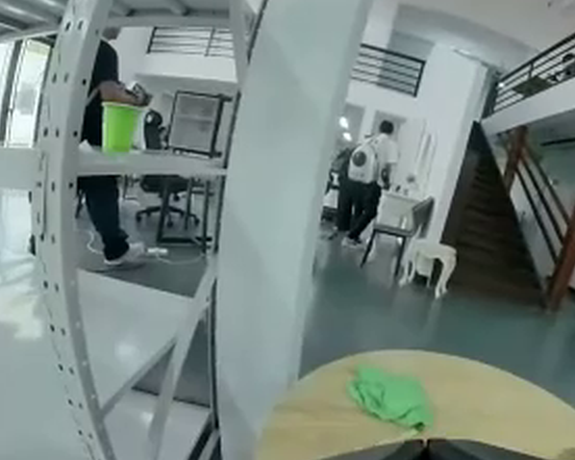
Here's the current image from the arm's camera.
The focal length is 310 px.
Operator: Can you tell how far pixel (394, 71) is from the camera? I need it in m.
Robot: 5.113 metres
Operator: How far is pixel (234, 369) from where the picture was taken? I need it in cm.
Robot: 89.2 centimetres
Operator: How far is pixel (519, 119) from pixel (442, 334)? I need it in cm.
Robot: 419.1 centimetres
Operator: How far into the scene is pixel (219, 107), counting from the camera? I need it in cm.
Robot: 255.9 centimetres
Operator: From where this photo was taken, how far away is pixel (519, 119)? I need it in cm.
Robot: 394.4 centimetres
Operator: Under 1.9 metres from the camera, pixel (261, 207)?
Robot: yes
